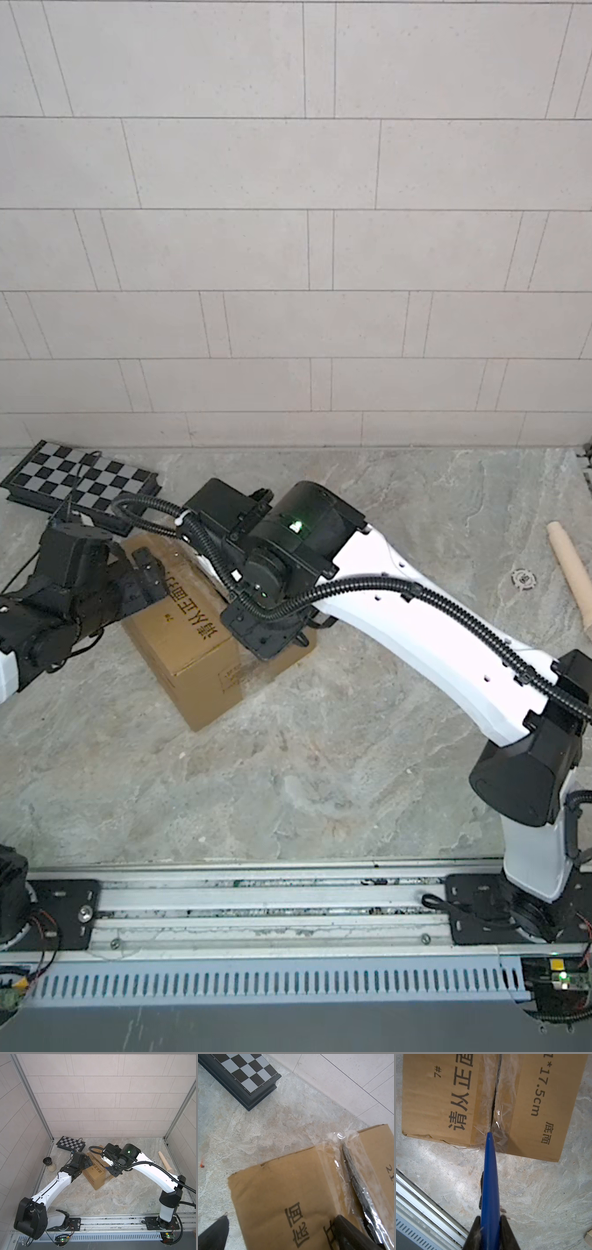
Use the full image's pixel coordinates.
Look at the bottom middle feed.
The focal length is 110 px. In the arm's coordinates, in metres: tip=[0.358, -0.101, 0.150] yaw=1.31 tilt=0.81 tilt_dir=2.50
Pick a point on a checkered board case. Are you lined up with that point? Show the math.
Checkered board case: pixel (245, 1072)
Spot straight below the gripper: (280, 1221)
Gap right in the picture ≈ -0.044 m
Gap up in the picture ≈ 0.272 m
Picture right, in the arm's axes = (cos(yaw), sin(yaw)) = (cos(1.31), sin(1.31)) = (0.258, 0.966)
Picture up, in the arm's axes = (-sin(yaw), cos(yaw)) = (-0.966, 0.258)
Move = gap right * picture right + gap up * picture up = -0.044 * (0.258, 0.966) + 0.272 * (-0.966, 0.258) = (-0.274, 0.028) m
New position = tip + move = (0.358, -0.101) + (-0.274, 0.028) = (0.084, -0.073) m
Length of the move = sqrt((-0.274)^2 + 0.028^2) = 0.275 m
Lined up (within 0.02 m)? 0.275 >= 0.02, so no
